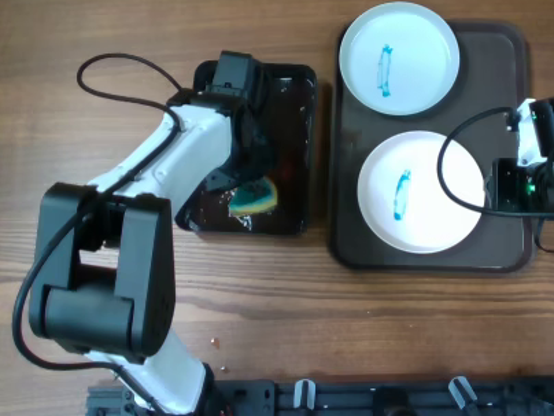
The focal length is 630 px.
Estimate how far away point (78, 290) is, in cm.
47.2
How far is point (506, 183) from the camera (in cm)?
71.6
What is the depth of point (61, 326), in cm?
46.9
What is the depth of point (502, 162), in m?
0.71
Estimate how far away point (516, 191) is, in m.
0.72
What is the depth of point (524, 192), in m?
0.70
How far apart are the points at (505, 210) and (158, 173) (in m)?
0.39
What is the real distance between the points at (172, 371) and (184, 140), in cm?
22.5
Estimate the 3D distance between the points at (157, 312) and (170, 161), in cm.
13.2
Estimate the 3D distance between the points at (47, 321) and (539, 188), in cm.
48.2
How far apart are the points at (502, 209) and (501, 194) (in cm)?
1.7
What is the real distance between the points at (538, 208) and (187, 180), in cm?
37.7
